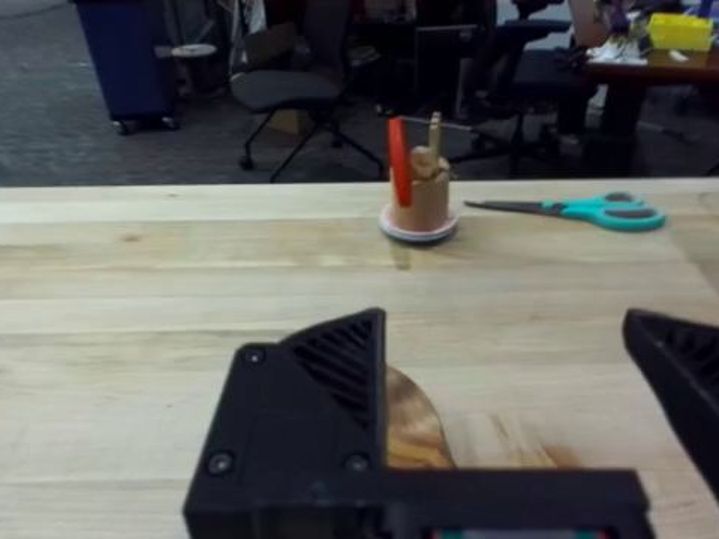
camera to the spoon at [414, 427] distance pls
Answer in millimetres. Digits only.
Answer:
342
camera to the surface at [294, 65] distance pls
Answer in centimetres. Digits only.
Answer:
274.2
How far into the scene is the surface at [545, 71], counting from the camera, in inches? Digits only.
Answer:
81.6
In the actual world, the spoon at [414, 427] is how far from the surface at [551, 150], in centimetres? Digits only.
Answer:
272.5
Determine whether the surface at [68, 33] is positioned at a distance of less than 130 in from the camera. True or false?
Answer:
false
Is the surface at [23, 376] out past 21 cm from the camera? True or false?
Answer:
true
